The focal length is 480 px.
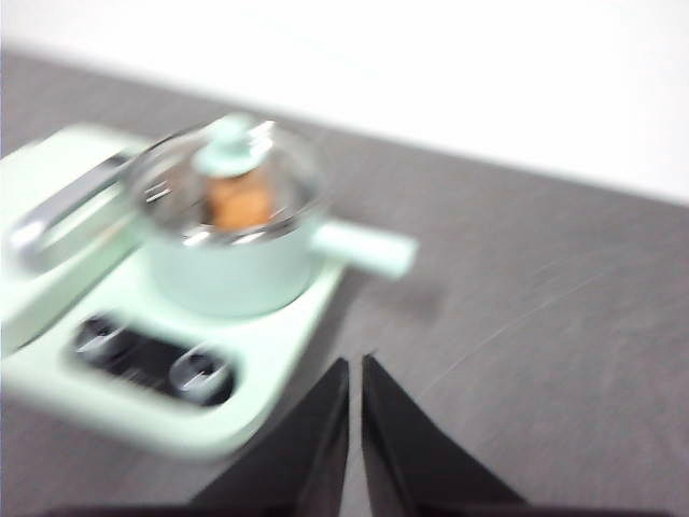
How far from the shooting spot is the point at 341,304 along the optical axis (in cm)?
49.8

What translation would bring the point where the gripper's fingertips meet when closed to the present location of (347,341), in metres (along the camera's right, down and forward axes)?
(-0.007, 0.052, 0.339)

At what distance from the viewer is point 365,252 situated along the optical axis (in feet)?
1.280

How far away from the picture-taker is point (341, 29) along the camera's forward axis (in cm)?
71.5

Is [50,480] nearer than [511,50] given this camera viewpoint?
Yes

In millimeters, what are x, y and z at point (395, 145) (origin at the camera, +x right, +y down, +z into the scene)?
(66, -173, 755)

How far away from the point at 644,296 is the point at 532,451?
26.5 cm

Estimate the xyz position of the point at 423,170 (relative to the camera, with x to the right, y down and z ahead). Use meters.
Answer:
(0.103, -0.126, 0.709)

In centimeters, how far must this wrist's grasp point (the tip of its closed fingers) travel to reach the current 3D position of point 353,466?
28.0

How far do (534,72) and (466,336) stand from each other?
0.409m

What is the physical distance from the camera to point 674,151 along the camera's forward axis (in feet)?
2.235

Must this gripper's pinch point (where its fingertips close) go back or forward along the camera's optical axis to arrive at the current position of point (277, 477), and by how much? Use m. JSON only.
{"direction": "back", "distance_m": 0.051}

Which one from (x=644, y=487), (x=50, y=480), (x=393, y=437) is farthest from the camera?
(x=644, y=487)

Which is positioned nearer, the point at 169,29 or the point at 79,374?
the point at 79,374

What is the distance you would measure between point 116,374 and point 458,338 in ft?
0.986

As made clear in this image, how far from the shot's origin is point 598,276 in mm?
568

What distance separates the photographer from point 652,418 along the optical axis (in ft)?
1.407

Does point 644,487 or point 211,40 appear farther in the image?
point 211,40

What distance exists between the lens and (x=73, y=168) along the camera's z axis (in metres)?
0.480

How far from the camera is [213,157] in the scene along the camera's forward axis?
14.59 inches

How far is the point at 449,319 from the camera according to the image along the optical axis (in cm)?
49.6

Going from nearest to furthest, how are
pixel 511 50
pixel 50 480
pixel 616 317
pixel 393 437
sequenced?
1. pixel 393 437
2. pixel 50 480
3. pixel 616 317
4. pixel 511 50

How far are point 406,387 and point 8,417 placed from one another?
0.319 metres

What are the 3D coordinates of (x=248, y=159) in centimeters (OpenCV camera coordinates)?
(-8.2, -7.5, 37.7)

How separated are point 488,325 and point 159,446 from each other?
31.8 centimetres

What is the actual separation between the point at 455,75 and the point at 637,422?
0.507m

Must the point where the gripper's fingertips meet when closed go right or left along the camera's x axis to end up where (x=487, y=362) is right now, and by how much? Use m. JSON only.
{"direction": "right", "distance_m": 0.125}
